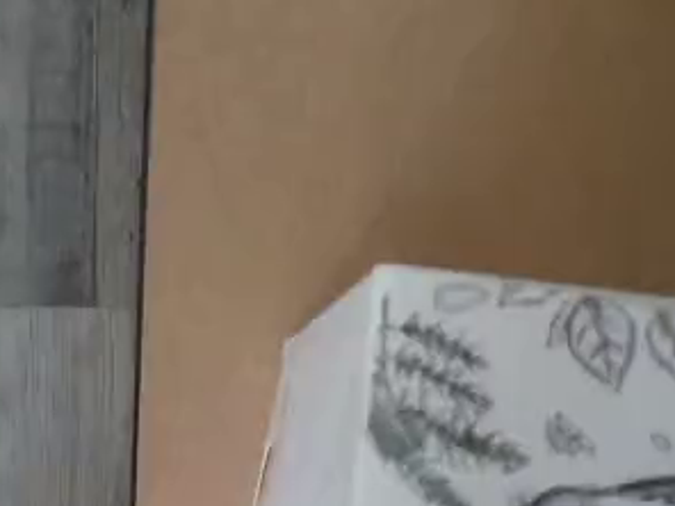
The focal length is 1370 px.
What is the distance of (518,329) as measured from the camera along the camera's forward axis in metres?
0.142

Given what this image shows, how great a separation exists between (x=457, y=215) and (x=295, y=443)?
0.122 m

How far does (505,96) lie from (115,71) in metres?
0.126

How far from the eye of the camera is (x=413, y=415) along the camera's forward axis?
14.1cm

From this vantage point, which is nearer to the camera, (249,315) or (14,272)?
(249,315)

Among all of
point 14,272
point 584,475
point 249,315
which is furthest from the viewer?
point 14,272

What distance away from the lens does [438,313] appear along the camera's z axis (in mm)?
142

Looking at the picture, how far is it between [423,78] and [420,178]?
0.024 metres

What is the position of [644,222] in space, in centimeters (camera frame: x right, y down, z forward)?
(7.2, -0.7, 33.3)

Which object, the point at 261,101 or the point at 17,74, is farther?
the point at 17,74

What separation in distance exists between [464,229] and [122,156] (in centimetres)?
11.8

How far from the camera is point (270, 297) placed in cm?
32.2

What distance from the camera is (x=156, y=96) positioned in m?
0.327

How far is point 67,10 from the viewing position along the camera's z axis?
40.1cm

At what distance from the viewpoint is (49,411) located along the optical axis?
15.26 inches

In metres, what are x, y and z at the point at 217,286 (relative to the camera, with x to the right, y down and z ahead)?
(-0.028, 0.008, 0.322)

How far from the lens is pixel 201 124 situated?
1.069 ft

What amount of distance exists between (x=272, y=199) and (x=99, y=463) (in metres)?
0.110

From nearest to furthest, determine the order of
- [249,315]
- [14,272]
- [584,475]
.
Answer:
[584,475] < [249,315] < [14,272]

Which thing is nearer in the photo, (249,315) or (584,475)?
(584,475)

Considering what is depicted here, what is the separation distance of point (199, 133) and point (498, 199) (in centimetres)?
7.2

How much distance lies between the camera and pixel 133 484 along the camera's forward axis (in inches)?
12.62

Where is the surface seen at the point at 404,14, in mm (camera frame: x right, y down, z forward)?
(16, -57, 333)
